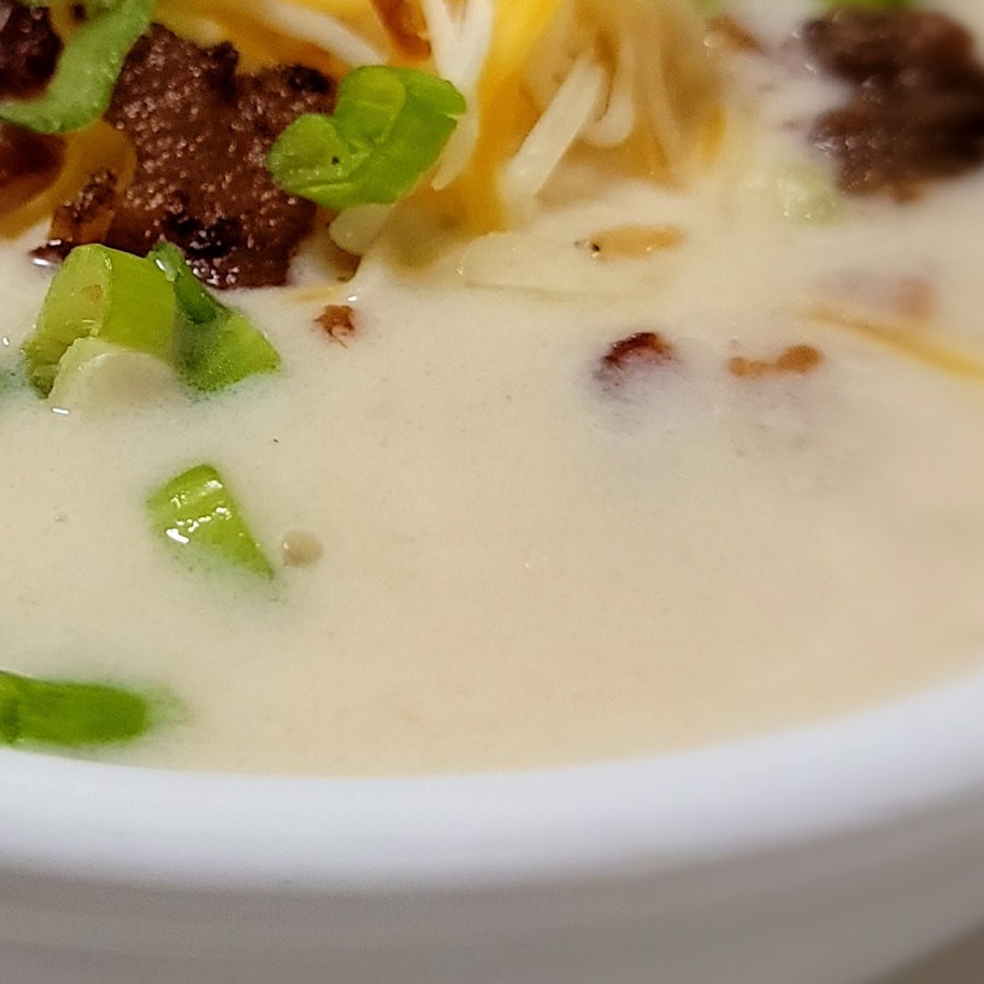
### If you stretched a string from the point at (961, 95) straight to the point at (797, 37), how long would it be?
0.010 metres.

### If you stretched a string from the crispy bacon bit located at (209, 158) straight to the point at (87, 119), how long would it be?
0.006 metres.

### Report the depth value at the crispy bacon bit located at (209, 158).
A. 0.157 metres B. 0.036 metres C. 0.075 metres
A.

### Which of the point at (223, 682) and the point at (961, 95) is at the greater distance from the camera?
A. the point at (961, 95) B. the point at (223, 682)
A.

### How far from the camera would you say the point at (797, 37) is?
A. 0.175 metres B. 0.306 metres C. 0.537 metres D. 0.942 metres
A.

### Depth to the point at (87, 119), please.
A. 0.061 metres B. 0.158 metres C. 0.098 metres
B.

